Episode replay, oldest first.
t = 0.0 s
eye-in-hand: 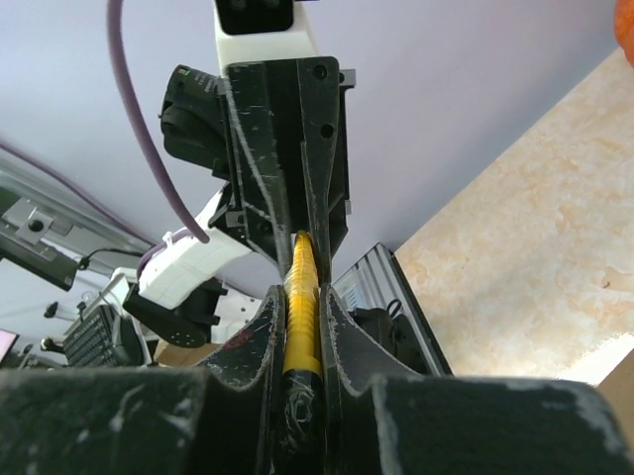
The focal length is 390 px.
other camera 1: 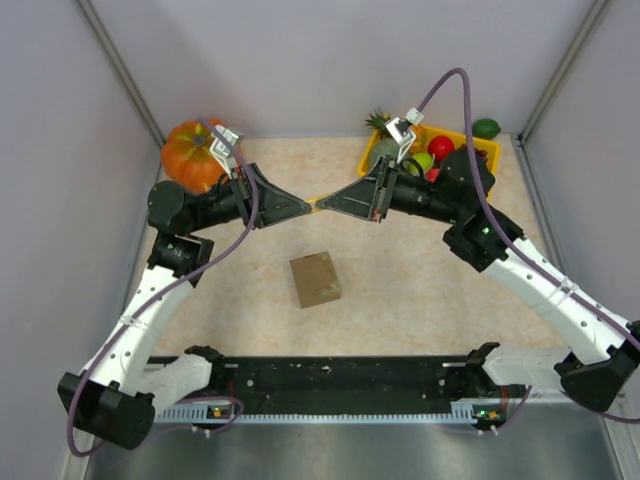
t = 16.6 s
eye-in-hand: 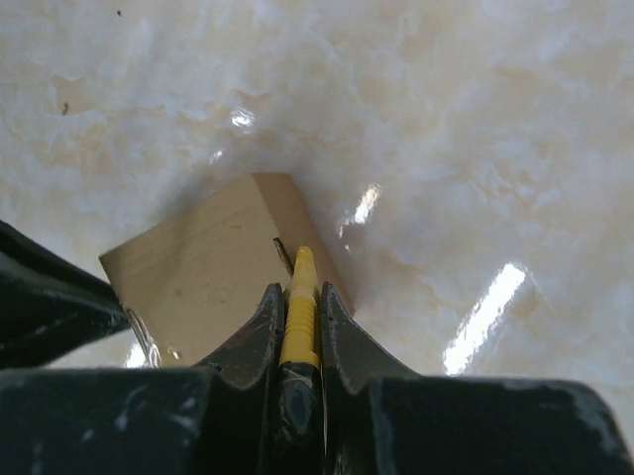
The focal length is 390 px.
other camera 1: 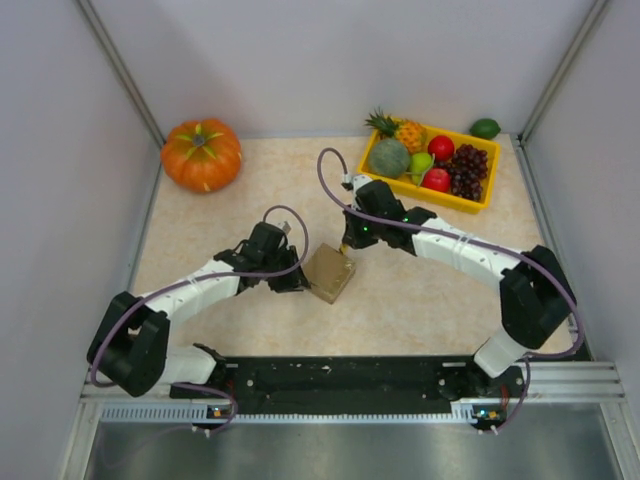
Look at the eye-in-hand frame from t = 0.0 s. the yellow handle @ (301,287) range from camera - 13.4 centimeters.
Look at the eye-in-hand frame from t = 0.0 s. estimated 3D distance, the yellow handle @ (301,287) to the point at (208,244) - 29.6 centimeters.
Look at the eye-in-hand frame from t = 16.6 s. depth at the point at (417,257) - 24.5 centimeters.
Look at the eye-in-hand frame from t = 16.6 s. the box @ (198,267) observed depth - 21.5 centimeters.
